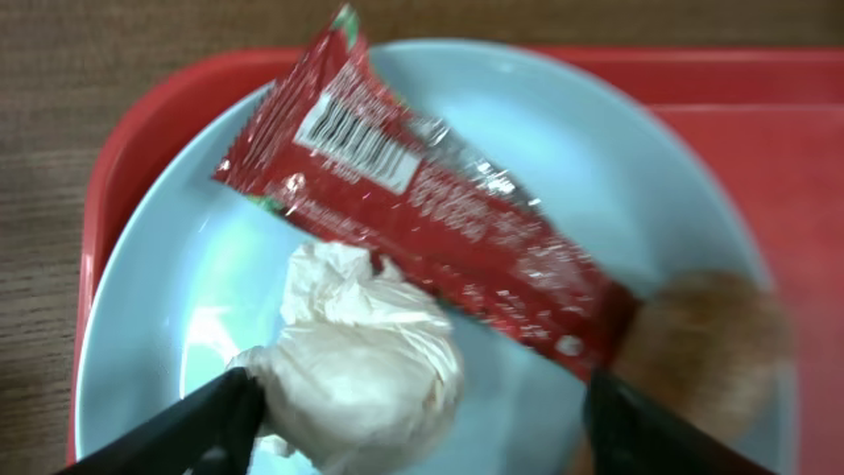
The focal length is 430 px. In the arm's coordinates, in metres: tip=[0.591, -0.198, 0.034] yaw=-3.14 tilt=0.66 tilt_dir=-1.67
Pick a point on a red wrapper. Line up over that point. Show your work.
Red wrapper: at (422, 210)
Spot straight below the gripper: (418, 390)
Offset right in the image ~ 0.001 m
Offset up in the image ~ 0.044 m
Image right, in the arm's axes = (cos(yaw), sin(yaw)) = (cos(-3.14), sin(-3.14)) = (-1.000, -0.002)
Image up, in the arm's axes = (-sin(yaw), cos(yaw)) = (0.002, -1.000)
Move = offset right * image right + offset up * image up = 0.001 * (-1.000, -0.002) + 0.044 * (0.002, -1.000) = (-0.001, -0.044) m
Target = tip + move = (0.591, -0.198) + (-0.001, -0.044) = (0.590, -0.242) m
Distance to move = sqrt((-0.001)**2 + (-0.044)**2) = 0.044 m
Lined up before moving (within 0.02 m)? 0.044 >= 0.02, so no
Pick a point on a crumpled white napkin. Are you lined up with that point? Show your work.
Crumpled white napkin: at (356, 363)
Spot straight below the gripper: (418, 390)
Offset right in the image ~ -0.014 m
Offset up in the image ~ 0.006 m
Image right, in the arm's axes = (cos(yaw), sin(yaw)) = (cos(-3.14), sin(-3.14)) = (-1.000, -0.002)
Image up, in the arm's axes = (-sin(yaw), cos(yaw)) = (0.002, -1.000)
Move = offset right * image right + offset up * image up = -0.014 * (-1.000, -0.002) + 0.006 * (0.002, -1.000) = (0.014, -0.006) m
Target = tip + move = (0.591, -0.198) + (0.014, -0.006) = (0.605, -0.204) m
Distance to move = sqrt(0.014**2 + (-0.006)**2) = 0.015 m
Lined up (within 0.02 m)? 0.015 < 0.02, so yes
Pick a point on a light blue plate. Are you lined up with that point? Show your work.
Light blue plate: at (173, 264)
Spot straight below the gripper: (418, 390)
Offset right in the image ~ -0.067 m
Offset up in the image ~ 0.029 m
Image right, in the arm's axes = (cos(yaw), sin(yaw)) = (cos(-3.14), sin(-3.14)) = (-1.000, -0.002)
Image up, in the arm's axes = (-sin(yaw), cos(yaw)) = (0.002, -1.000)
Move = offset right * image right + offset up * image up = -0.067 * (-1.000, -0.002) + 0.029 * (0.002, -1.000) = (0.067, -0.029) m
Target = tip + move = (0.591, -0.198) + (0.067, -0.029) = (0.658, -0.227) m
Distance to move = sqrt(0.067**2 + (-0.029)**2) = 0.073 m
Lined up (within 0.02 m)? 0.073 >= 0.02, so no
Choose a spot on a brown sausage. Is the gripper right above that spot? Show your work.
Brown sausage: at (707, 350)
Spot straight below the gripper: (418, 390)
Offset right in the image ~ 0.071 m
Offset up in the image ~ 0.009 m
Image right, in the arm's axes = (cos(yaw), sin(yaw)) = (cos(-3.14), sin(-3.14)) = (-1.000, -0.002)
Image up, in the arm's axes = (-sin(yaw), cos(yaw)) = (0.002, -1.000)
Move = offset right * image right + offset up * image up = 0.071 * (-1.000, -0.002) + 0.009 * (0.002, -1.000) = (-0.071, -0.009) m
Target = tip + move = (0.591, -0.198) + (-0.071, -0.009) = (0.520, -0.207) m
Distance to move = sqrt((-0.071)**2 + (-0.009)**2) = 0.072 m
Lined up (within 0.02 m)? 0.072 >= 0.02, so no
